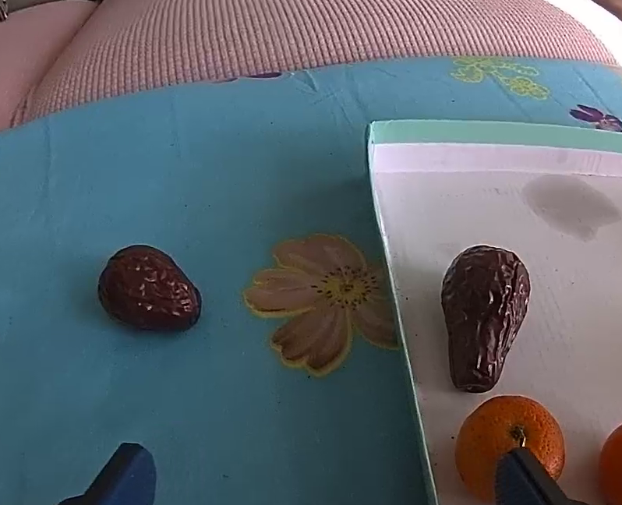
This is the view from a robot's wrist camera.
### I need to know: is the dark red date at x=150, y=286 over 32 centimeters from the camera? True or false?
false

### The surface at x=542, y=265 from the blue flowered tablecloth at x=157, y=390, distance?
17.6 centimeters

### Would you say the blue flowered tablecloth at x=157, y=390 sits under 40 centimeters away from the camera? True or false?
true

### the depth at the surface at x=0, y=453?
15.1 centimeters

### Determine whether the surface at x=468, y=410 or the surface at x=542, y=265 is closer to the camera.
the surface at x=468, y=410

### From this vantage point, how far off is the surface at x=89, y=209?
24.5 centimeters

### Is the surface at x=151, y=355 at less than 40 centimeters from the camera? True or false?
true

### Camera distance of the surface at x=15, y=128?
31.6 centimeters

